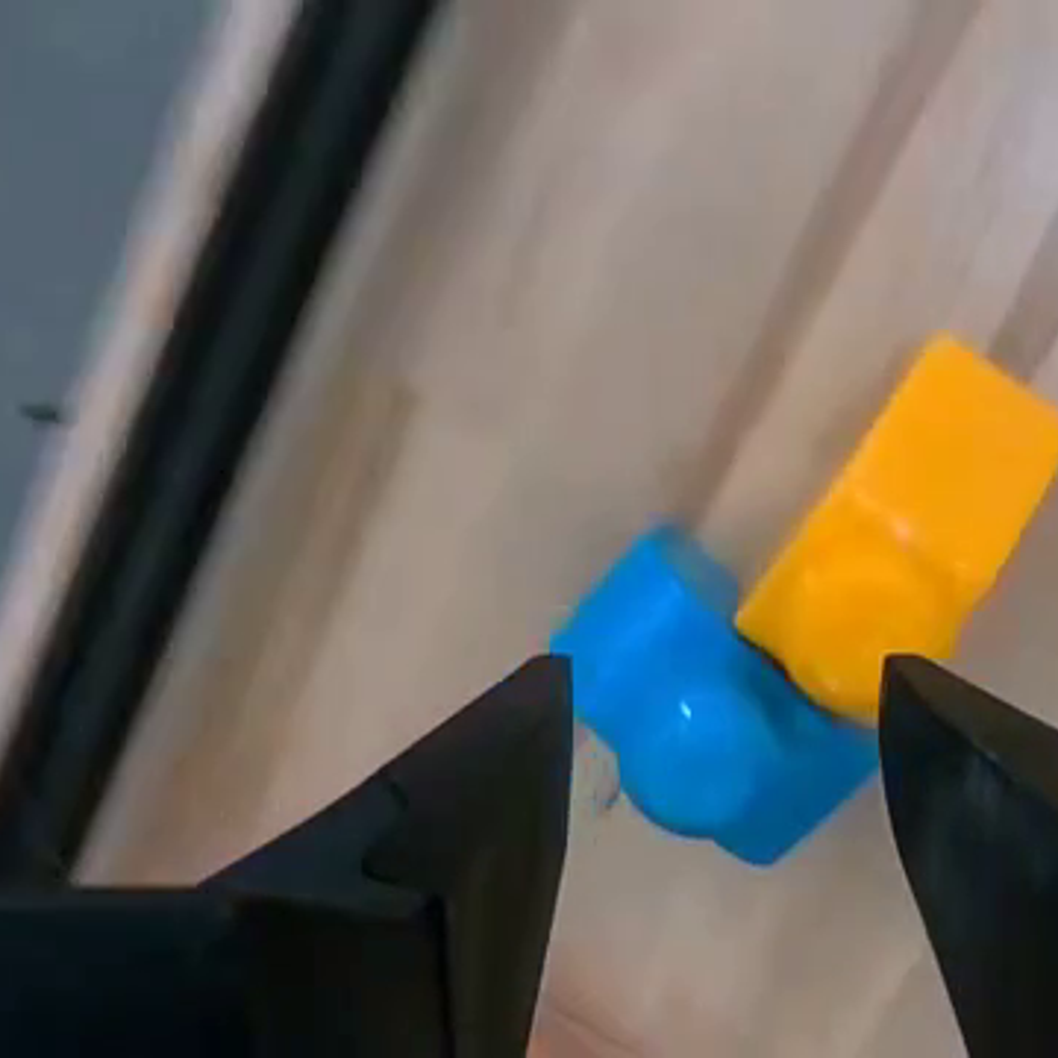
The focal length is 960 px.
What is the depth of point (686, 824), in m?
0.14
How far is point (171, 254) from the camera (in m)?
0.19
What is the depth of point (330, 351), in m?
0.20
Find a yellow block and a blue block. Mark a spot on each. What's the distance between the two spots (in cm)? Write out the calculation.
Yellow block: at (883, 574), depth ≈ 14.7 cm
Blue block: at (745, 765), depth ≈ 14.4 cm
Difference across the image ≈ 3.6 cm
Depth difference = 14.7 - 14.4 = 0.3 cm
Straight-line distance = √(difference across the image² + depth difference²) = √(3.6² + 0.3²) = 3.6 cm
